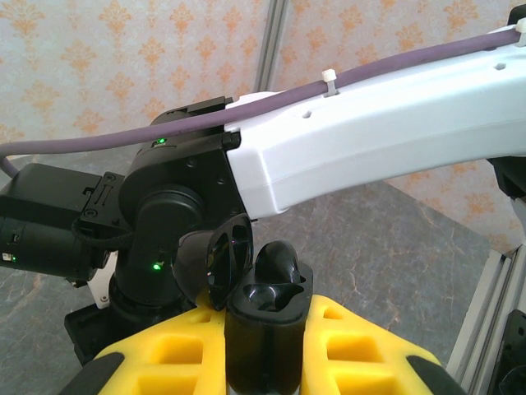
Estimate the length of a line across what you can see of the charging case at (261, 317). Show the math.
Actual size: about 1.8 cm
Edges: (226, 313), (305, 324)
Size in pixels = sqrt((305 - 226)^2 + (324 - 313)^2) = 80 px
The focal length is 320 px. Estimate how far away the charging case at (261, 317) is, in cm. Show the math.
Depth = focal length * actual size / size in pixels = 320 * 1.8 / 80 = 7.2 cm
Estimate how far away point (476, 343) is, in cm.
46.3
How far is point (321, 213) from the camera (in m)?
0.60
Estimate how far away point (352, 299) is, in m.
0.46
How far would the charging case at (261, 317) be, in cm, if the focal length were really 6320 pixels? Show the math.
Depth = focal length * actual size / size in pixels = 6320 * 1.8 / 80 = 142.2 cm
